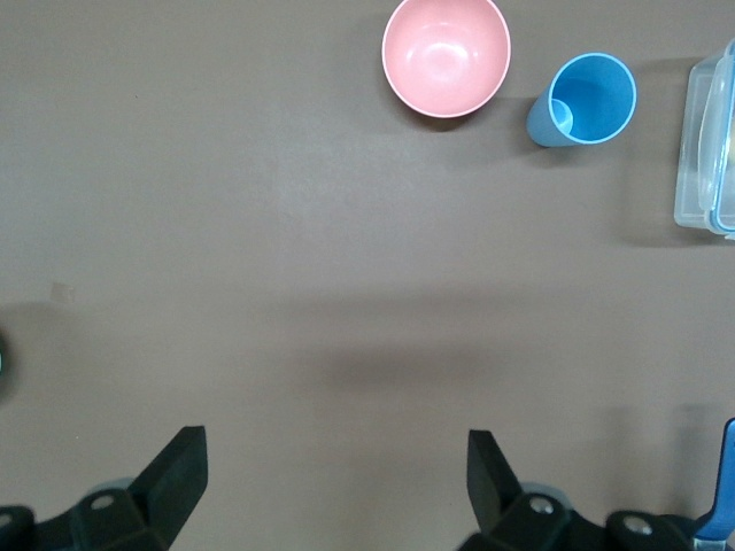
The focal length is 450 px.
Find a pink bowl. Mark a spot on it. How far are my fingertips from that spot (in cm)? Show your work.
Where the fingertips would meet: pixel (341, 439), depth ≈ 16.4 cm
Pink bowl: pixel (445, 46), depth ≈ 50.3 cm
Ahead = object depth - fingertip depth = 50.3 - 16.4 = 33.9 cm
Right of the fingertips ≈ 9.6 cm
Down from the fingertips ≈ -32.3 cm
Total distance = √(ahead² + right² + down²) = √(33.9² + 9.6² + (-32.3)²) = 47.8 cm
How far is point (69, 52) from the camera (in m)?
0.521
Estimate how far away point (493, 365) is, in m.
0.563
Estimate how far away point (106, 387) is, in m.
0.573
